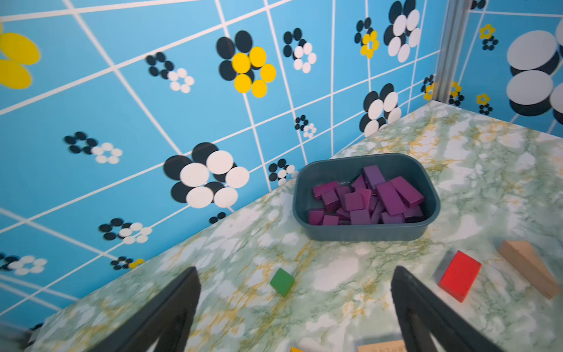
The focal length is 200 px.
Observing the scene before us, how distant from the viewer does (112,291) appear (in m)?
0.408

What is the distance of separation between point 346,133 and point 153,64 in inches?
18.07

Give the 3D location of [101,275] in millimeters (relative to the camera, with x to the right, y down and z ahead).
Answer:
(-408, 223, 423)

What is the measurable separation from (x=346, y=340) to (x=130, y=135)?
1.471 ft

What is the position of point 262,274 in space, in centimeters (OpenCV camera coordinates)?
(-5.3, 18.8, 36.2)

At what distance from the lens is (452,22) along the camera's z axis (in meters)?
0.537

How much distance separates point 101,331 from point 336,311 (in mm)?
420

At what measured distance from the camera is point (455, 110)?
1.866ft

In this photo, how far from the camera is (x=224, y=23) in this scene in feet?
1.060

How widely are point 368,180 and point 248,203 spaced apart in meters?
0.300

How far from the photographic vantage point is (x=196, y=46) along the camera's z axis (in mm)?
321

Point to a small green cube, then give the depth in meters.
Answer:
(281, 281), 0.330 meters

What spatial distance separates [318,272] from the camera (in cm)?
34.2

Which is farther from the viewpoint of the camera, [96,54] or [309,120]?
[309,120]

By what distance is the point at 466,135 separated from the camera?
487mm

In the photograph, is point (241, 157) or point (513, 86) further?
point (513, 86)

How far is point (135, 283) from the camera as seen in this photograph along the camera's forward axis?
409 millimetres

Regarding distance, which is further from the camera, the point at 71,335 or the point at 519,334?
the point at 71,335
